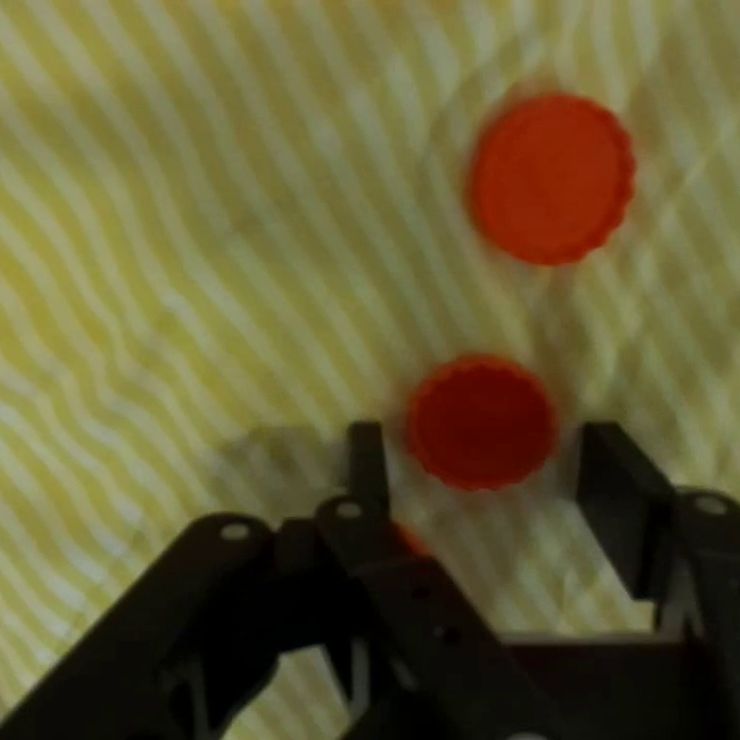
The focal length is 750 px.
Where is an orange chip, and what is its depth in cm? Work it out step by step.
Position in the image: (480, 421)
Edge pixels: (427, 471), (536, 377)
Apparent size = √((536 − 427)² + (471 − 377)²) = 144 px
Physical size ≈ 2.9 cm
Depth = focal length × physical size ÷ apparent size = 750 × 2.9 ÷ 144 = 15.1 cm
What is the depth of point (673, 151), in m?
0.14
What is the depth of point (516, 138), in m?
0.14
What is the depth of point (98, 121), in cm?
13.6
